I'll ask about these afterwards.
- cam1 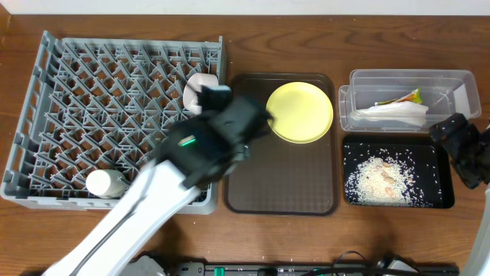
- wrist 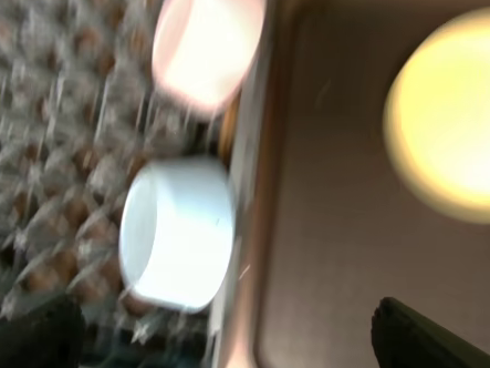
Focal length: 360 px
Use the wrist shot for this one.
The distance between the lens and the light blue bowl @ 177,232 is 23.0cm.
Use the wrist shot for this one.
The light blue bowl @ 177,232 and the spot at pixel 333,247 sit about 17.1cm from each other.
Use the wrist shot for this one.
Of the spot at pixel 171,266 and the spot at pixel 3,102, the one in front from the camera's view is the spot at pixel 171,266.
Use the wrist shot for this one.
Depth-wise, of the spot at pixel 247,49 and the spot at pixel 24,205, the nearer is the spot at pixel 247,49.
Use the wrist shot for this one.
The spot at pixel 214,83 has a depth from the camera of 27.1cm.
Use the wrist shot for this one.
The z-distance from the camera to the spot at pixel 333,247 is 34.2cm.
